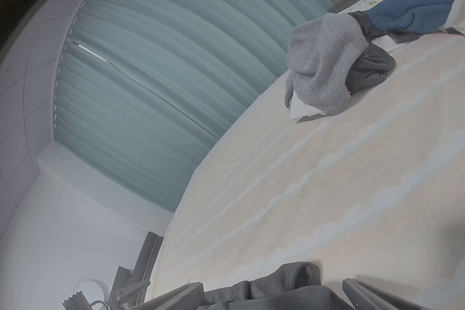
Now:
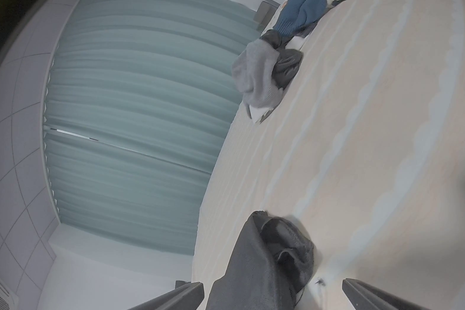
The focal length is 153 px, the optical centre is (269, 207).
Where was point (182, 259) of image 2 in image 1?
[162, 213]
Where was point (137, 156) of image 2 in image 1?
[149, 94]
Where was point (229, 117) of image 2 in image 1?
[260, 88]
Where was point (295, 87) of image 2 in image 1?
[376, 105]
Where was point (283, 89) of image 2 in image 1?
[351, 95]
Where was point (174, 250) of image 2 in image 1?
[158, 202]
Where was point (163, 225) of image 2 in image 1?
[153, 174]
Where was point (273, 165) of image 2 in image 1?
[300, 218]
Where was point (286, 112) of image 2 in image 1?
[351, 138]
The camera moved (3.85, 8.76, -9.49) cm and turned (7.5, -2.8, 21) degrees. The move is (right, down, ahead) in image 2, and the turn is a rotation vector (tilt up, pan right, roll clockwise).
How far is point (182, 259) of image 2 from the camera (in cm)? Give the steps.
Same point in image 1: (162, 213)
Lens distortion: too large to triangulate
Depth by eye ≈ 225.5 cm
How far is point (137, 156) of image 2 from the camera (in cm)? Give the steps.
Same point in image 1: (149, 94)
Lens distortion: too large to triangulate
Depth by eye ≈ 123.8 cm
